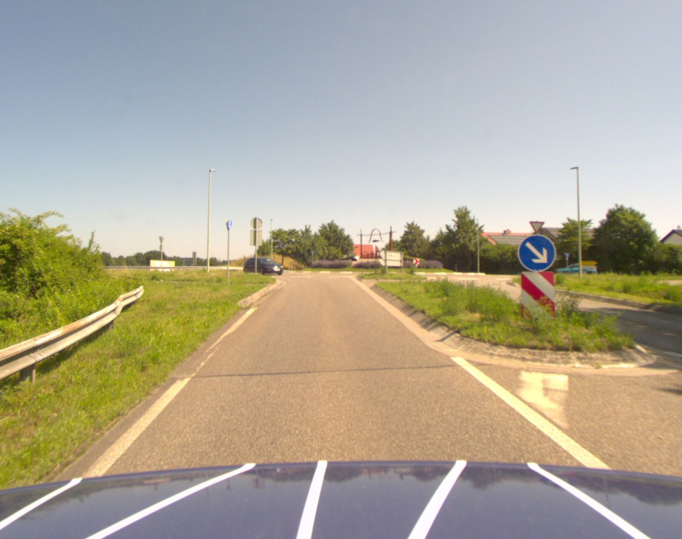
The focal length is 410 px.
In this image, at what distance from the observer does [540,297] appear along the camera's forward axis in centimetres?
663

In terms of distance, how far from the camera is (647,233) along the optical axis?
2010 inches

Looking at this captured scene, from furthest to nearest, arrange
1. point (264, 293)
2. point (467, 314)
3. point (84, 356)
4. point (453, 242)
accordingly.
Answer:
point (453, 242)
point (264, 293)
point (467, 314)
point (84, 356)

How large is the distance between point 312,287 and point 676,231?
262ft

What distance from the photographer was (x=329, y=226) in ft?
259

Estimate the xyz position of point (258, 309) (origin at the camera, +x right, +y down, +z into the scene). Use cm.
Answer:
(-254, 118, 1230)

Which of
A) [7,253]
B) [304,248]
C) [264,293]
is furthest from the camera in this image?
[304,248]

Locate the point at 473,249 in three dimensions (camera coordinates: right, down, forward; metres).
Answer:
(20.76, -3.29, 66.00)

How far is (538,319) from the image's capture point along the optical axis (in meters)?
6.68

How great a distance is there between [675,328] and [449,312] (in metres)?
5.09

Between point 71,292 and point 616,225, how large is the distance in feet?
194

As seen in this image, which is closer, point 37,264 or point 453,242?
point 37,264

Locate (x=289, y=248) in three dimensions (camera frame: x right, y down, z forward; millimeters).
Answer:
(-8638, -3514, 66896)

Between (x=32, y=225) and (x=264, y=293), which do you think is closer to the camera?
(x=264, y=293)

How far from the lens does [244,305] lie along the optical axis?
12.5 m

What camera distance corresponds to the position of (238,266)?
65821 mm

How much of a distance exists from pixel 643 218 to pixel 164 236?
54.8 m

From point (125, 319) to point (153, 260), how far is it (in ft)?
167

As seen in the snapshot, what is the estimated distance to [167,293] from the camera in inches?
653

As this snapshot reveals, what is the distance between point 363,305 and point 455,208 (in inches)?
2320

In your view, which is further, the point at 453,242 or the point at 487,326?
the point at 453,242

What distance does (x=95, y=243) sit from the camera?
1912 cm

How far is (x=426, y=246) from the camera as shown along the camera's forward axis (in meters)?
74.9
